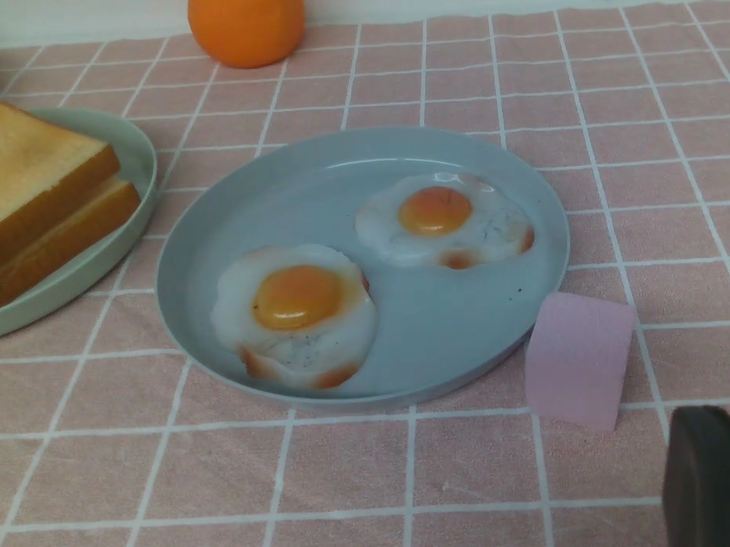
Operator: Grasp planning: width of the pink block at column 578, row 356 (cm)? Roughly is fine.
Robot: 4 cm
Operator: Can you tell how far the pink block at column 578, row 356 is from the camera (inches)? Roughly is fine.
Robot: 10 in
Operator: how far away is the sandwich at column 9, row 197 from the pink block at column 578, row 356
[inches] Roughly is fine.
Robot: 10 in
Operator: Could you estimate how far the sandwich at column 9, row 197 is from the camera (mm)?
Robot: 321 mm
